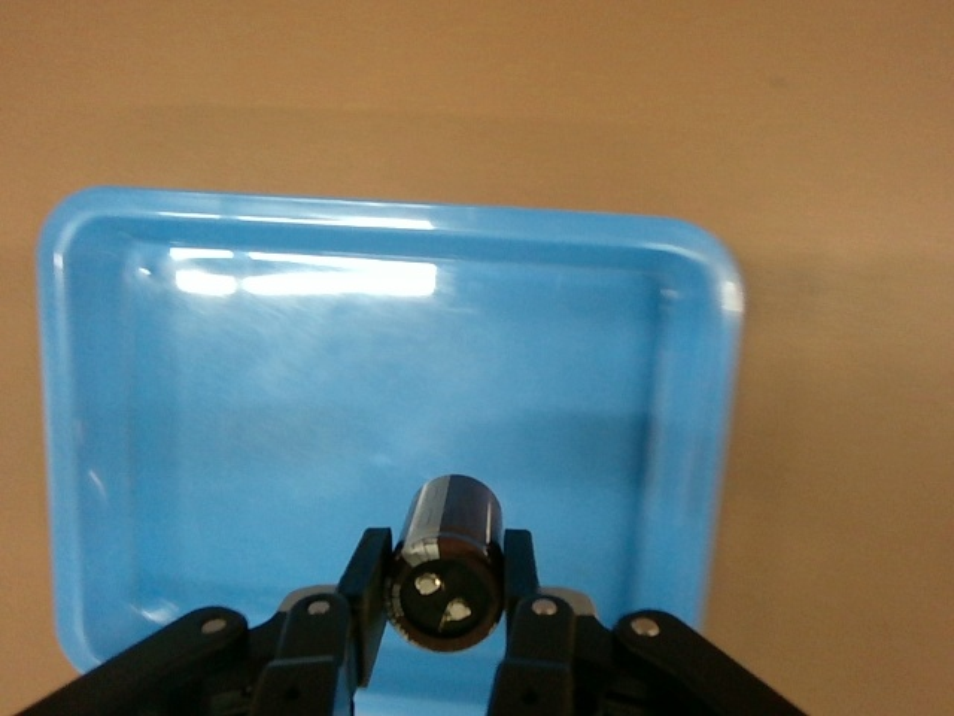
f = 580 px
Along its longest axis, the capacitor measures 47 mm.
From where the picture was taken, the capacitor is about 136 mm away.
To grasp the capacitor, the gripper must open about 26 mm.
